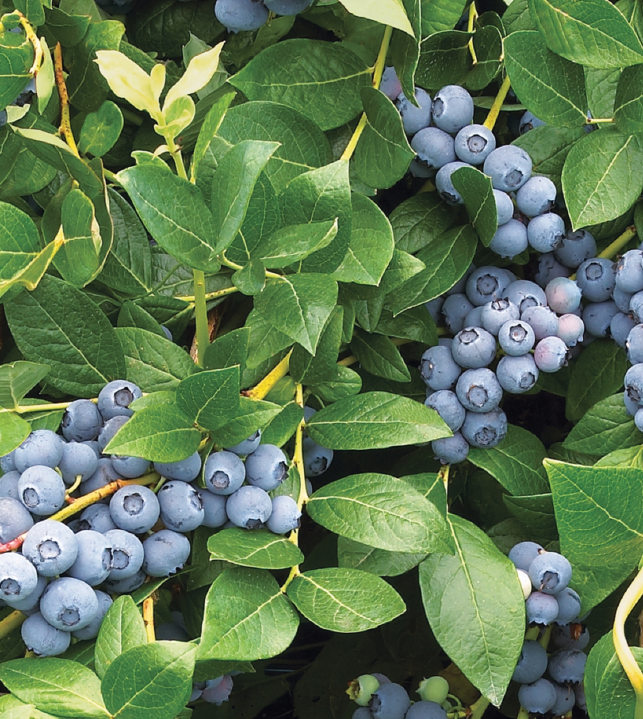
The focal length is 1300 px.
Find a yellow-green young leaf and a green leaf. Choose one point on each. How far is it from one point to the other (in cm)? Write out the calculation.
Yellow-green young leaf: pixel (129, 81), depth ≈ 36.6 cm
Green leaf: pixel (475, 607), depth ≈ 43.0 cm
Difference in the image plane ≈ 19.2 cm
Depth difference = 43.0 − 36.6 = 6.4 cm
Distance = √(difference in the image plane² + depth difference²) = √(19.2² + 6.4²) = 20.2 cm
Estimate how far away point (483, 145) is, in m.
0.45
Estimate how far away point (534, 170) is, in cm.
46.4
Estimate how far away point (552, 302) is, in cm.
46.3
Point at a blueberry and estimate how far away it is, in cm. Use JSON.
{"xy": [91, 557], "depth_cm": 36.8}
